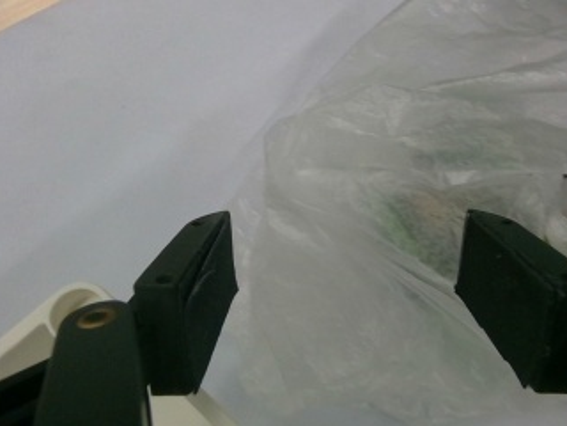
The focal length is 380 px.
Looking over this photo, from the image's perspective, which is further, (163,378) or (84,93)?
(84,93)

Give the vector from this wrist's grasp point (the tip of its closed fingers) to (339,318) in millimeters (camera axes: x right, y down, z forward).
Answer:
(12, 49, 90)

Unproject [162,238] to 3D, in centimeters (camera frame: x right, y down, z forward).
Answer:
(-6.8, 1.5, 22.2)

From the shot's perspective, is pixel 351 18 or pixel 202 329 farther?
pixel 351 18

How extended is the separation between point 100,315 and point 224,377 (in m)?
0.148

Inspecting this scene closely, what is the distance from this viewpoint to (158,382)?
0.073m

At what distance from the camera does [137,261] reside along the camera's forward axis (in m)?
0.217

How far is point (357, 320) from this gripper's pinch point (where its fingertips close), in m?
0.104

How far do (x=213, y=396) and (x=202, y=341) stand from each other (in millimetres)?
137

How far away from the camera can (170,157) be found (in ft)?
0.790

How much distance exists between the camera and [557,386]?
0.224ft

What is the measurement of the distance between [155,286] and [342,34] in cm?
27.7

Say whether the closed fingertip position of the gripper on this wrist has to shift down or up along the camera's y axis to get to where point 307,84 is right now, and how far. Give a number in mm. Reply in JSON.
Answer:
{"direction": "up", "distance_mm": 98}

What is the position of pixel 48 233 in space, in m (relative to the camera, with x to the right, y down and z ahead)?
(-0.128, 0.011, 0.218)

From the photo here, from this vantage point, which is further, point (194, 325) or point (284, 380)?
point (284, 380)

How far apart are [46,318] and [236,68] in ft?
0.660

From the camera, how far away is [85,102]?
25.0 centimetres

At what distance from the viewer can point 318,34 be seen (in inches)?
11.38

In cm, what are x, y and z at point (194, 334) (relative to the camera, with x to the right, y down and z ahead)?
(-1.7, 2.3, 7.5)

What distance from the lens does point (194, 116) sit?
25.3 centimetres

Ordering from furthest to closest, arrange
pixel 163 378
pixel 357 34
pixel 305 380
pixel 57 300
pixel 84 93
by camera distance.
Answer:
pixel 357 34 → pixel 84 93 → pixel 305 380 → pixel 57 300 → pixel 163 378

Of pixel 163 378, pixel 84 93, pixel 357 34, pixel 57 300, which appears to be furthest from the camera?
pixel 357 34

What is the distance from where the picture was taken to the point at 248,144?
0.817 ft

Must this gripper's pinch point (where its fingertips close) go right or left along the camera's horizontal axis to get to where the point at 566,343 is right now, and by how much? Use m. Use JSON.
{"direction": "right", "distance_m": 0.033}

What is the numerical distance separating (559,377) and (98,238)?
8.52 inches

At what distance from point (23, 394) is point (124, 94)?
22.5cm

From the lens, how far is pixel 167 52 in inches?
10.60
